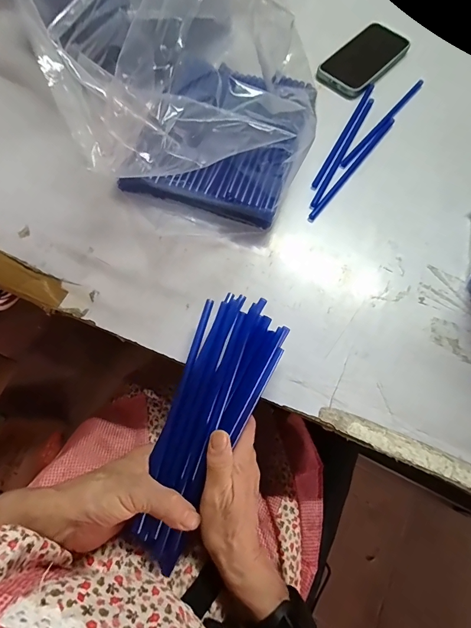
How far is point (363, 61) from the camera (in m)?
0.54
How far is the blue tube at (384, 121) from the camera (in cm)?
51.2
